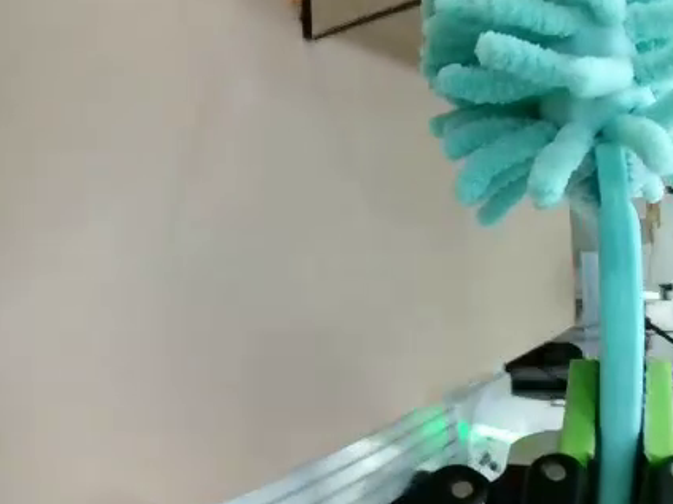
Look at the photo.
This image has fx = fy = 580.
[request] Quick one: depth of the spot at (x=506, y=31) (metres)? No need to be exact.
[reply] Depth: 0.13 m.
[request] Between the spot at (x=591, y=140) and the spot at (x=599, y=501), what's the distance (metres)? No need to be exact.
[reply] They're about 0.08 m apart.
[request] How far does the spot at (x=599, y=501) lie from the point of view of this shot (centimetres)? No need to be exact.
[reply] Roughly 11 cm from the viewpoint.
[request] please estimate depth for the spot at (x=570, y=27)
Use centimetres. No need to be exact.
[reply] Depth: 12 cm.
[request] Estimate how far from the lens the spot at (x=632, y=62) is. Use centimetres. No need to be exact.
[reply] Roughly 13 cm.
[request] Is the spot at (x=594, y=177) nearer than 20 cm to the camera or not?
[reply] yes
